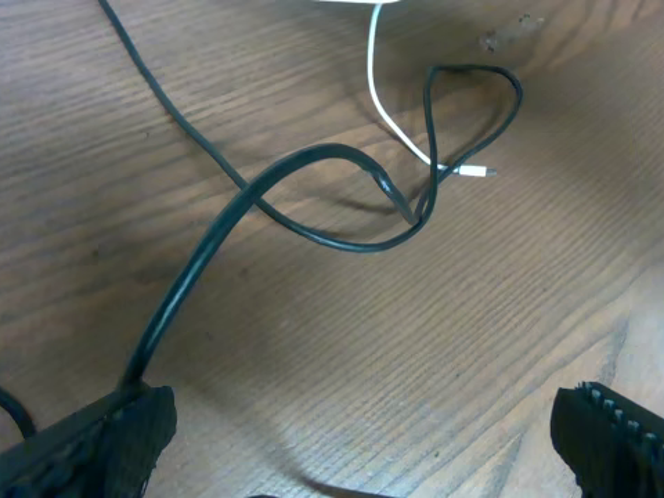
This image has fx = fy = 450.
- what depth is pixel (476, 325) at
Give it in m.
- About 0.263 metres.
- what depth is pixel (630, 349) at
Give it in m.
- About 0.277 metres.
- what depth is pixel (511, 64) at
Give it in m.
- About 0.355 metres.
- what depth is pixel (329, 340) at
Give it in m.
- About 0.243 metres.
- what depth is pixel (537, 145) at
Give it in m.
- About 0.327 metres.
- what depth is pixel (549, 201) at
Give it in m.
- About 0.309 metres.
